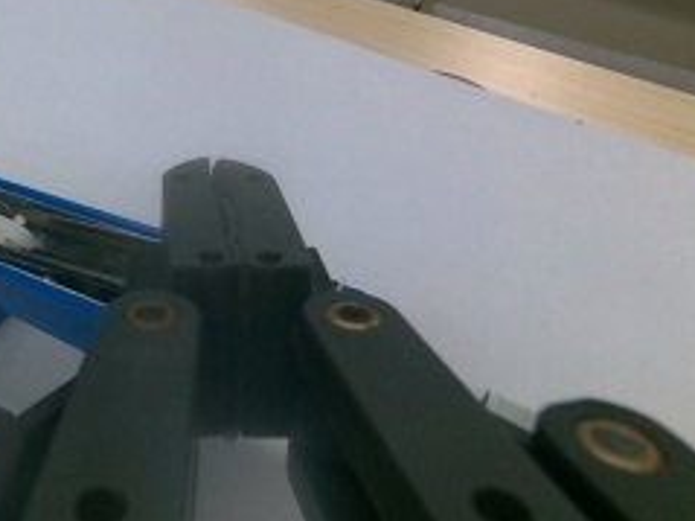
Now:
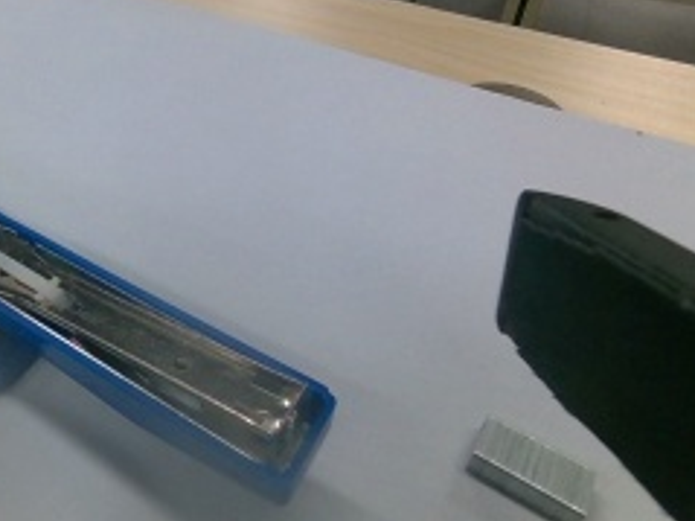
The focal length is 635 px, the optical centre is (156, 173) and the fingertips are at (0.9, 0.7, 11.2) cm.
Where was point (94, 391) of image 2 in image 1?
[73, 339]
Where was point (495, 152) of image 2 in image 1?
[450, 129]
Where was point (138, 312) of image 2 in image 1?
[122, 238]
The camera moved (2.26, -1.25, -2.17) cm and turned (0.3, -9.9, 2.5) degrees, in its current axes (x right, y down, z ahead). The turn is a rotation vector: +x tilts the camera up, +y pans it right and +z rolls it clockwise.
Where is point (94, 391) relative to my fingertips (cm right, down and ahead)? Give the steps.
Match in image 1: (73, 339)
Lens distortion: small
Without the rotation = (73, 339) rotated by (-0.3, 9.9, -2.5) degrees = (190, 343)
Disparity in x = 190 - 94 = 96 px
Pixels from centre = 190 - 156 = 34 px
Depth = (focal length · move right - pixels from centre · move ahead) / disparity = (635 · 2.26 - 34 · (-2.17)) / 96 = (1435.1 - (-73.78)) / 96 = 1508.88 / 96 = 15.7 cm
Right of the camera = (x - centre x) · depth / focal length = (94 - 156) · 15.7 / 635 = -1.5 cm
Down from the camera = (y - centre y) · depth / focal length = (391 - 173) · 15.7 / 635 = 5.4 cm
From the fingertips = (right, down, depth) - fingertips = (-1.5, 5.4, 15.7) - (0.9, 0.7, 11.2) = (-2.4, 4.7, 4.5) cm
Would closing now pinch that exact spot? no
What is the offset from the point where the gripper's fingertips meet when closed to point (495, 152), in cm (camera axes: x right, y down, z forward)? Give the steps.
Match in image 1: (450, 129)
Lens distortion: small
Without the rotation = (450, 129) rotated by (-0.3, 9.9, -2.5) degrees = (594, 111)
Disparity in x = 594 - 495 = 99 px
Pixels from centre = 594 - 156 = 438 px
Depth = (focal length · move right - pixels from centre · move ahead) / disparity = (635 · 2.26 - 438 · (-2.17)) / 99 = (1435.1 - (-950.46)) / 99 = 2385.56 / 99 = 24.1 cm
Right of the camera = (x - centre x) · depth / focal length = (495 - 156) · 24.1 / 635 = 12.9 cm
Down from the camera = (y - centre y) · depth / focal length = (152 - 173) · 24.1 / 635 = -0.8 cm
From the fingertips = (right, down, depth) - fingertips = (12.9, -0.8, 24.1) - (0.9, 0.7, 11.2) = (12.0, -1.5, 12.9) cm
Would closing now pinch that exact spot? no
